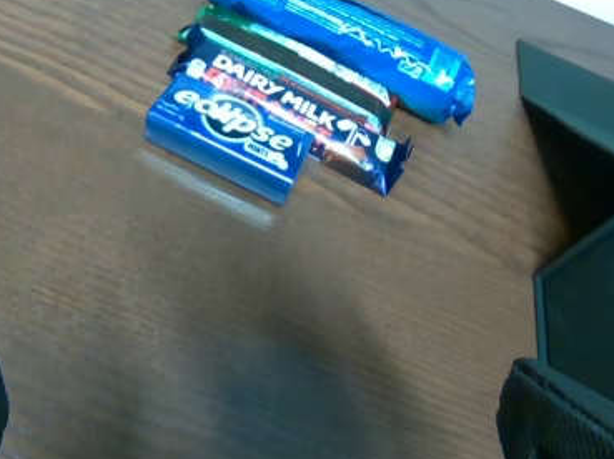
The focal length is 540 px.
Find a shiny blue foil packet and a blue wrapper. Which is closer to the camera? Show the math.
Shiny blue foil packet: pixel (368, 42), depth ~ 31.6 cm
Blue wrapper: pixel (208, 127), depth ~ 26.2 cm
Comparison: 26.2 < 31.6
Closer to the camera: blue wrapper
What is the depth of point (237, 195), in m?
0.27
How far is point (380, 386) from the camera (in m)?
0.23
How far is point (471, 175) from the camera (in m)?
0.33
